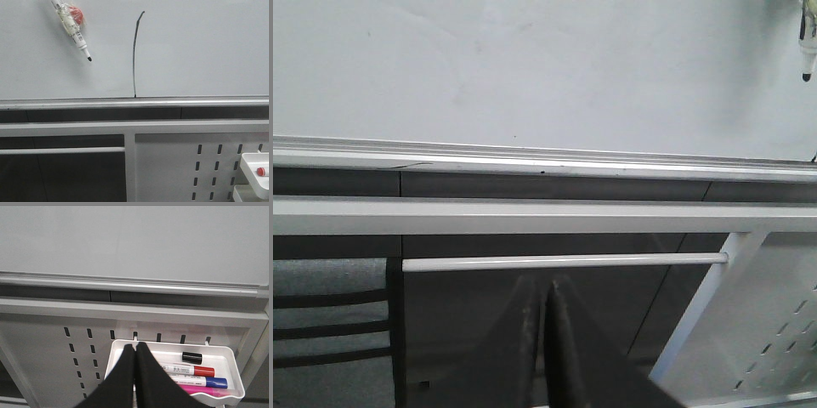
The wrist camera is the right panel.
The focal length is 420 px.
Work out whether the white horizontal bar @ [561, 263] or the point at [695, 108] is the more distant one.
white horizontal bar @ [561, 263]
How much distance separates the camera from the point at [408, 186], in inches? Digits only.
11.3
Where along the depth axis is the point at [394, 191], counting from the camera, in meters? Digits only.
0.288
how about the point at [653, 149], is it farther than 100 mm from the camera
yes
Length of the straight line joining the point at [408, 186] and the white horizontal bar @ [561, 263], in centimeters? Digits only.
14.3
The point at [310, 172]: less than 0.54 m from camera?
yes
